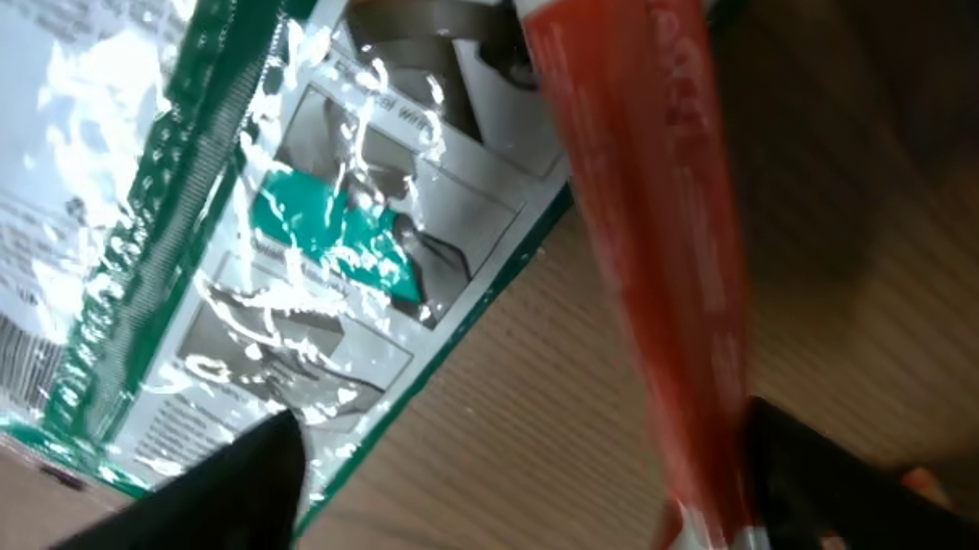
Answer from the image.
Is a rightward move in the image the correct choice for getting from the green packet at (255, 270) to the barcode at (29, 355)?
No
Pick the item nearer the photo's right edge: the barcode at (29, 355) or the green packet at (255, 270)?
The green packet
